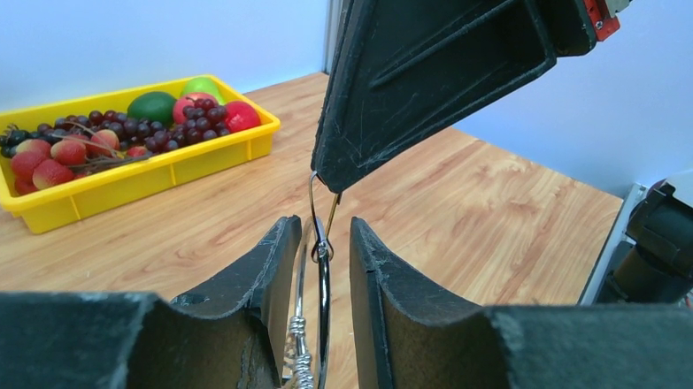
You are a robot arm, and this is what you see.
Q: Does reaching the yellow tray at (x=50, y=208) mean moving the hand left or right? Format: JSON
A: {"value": "left"}
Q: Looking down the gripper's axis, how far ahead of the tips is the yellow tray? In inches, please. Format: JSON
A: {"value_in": 6.8}
